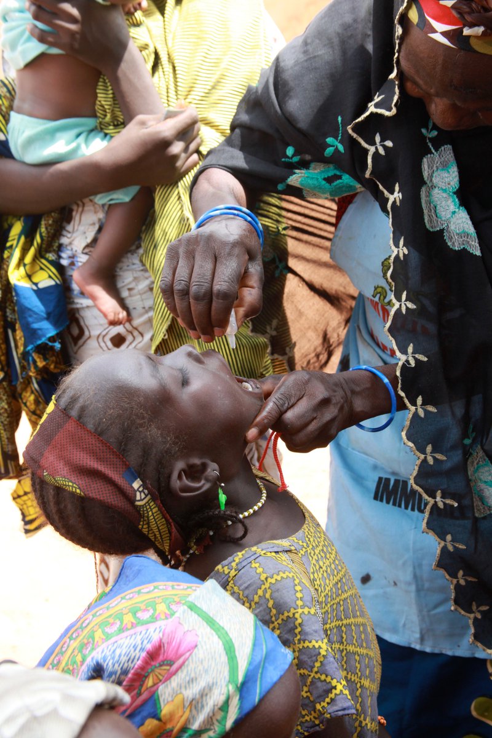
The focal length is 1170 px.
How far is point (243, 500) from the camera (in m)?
1.176
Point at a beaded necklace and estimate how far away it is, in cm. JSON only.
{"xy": [226, 523], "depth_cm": 114.7}
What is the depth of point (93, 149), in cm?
152.7
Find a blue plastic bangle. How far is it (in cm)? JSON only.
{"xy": [236, 214], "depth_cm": 122.9}
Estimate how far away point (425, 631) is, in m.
1.333
